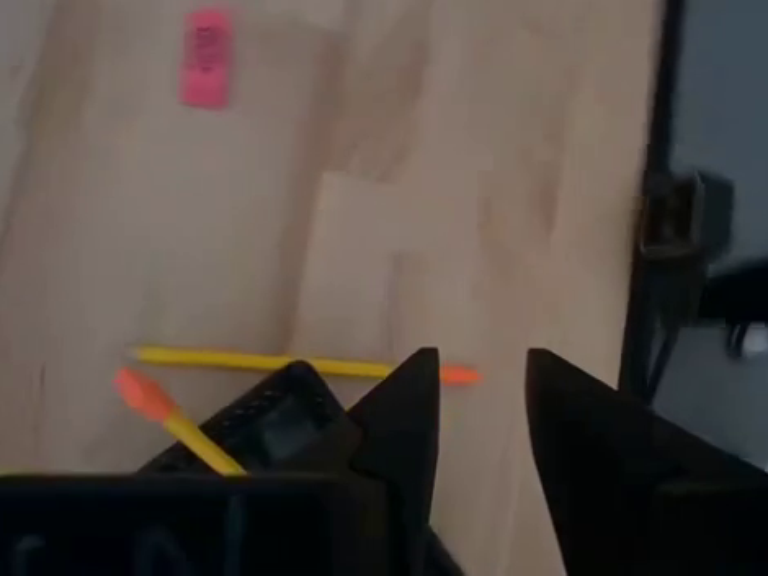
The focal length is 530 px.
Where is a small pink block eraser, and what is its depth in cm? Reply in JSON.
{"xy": [206, 30], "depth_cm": 27.2}
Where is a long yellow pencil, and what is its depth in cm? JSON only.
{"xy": [146, 396], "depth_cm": 19.7}
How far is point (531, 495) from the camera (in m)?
0.31
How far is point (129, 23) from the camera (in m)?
0.27
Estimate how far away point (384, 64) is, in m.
0.30
